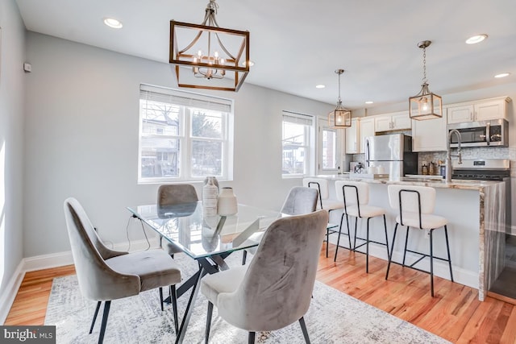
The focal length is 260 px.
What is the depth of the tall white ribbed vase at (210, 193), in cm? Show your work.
Edges: (210, 176), (210, 216)
Actual size ~ 33.3 cm
Size in pixels = 216 - 176 = 40 px
Depth = focal length * actual size / size in pixels = 260 * 33.3 / 40 = 216.4 cm
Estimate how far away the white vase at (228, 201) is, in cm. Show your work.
Edges: (227, 186), (227, 216)
Actual size ~ 24.1 cm
Size in pixels = 216 - 186 = 30 px
Depth = focal length * actual size / size in pixels = 260 * 24.1 / 30 = 208.9 cm
